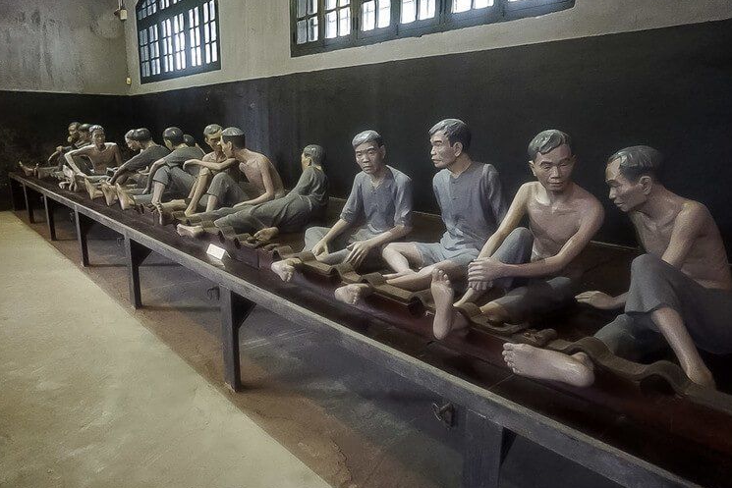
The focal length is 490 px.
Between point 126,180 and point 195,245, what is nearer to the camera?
point 195,245

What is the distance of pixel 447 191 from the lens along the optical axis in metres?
2.49

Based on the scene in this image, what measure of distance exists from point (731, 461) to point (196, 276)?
4.77 metres

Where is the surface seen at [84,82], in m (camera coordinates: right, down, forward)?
(-5.67, -3.25, 9.88)

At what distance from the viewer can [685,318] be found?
1618 millimetres

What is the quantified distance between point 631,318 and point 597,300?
0.43m

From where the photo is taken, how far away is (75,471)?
2.24 metres

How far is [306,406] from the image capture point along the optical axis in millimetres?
2778

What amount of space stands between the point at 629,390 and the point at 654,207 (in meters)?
0.68

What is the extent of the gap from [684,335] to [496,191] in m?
1.09

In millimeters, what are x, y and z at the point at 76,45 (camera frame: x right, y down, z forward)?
(-5755, -3941, 9713)

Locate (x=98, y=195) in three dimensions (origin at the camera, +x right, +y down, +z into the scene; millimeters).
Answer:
(-2830, -510, 5189)

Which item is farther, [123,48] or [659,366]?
[123,48]

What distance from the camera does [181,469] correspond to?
2.27m

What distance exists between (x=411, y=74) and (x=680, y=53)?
213 cm

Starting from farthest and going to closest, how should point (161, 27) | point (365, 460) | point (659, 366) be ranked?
point (161, 27) > point (365, 460) > point (659, 366)

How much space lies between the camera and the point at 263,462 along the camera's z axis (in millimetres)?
2314

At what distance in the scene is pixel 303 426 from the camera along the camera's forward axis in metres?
2.59

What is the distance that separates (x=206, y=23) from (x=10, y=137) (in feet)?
16.4

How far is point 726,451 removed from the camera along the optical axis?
1284mm

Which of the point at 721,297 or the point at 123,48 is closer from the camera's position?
the point at 721,297

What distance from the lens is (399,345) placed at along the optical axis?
198 centimetres

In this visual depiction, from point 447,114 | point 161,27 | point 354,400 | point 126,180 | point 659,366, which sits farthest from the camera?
point 161,27
